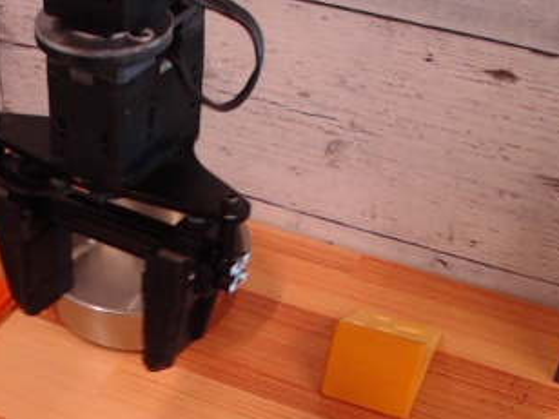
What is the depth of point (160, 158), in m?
0.345
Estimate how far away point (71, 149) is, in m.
0.336
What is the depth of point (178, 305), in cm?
34.2
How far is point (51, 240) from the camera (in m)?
0.384
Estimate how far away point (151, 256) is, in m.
0.337
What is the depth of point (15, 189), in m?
0.362
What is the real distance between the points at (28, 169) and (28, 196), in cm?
0.9
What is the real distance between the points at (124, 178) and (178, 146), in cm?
2.9
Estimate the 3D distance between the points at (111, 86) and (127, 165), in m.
0.026
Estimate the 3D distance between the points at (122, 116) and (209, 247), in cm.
4.9
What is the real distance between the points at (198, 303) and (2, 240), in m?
0.070
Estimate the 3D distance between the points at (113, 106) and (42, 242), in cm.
7.5
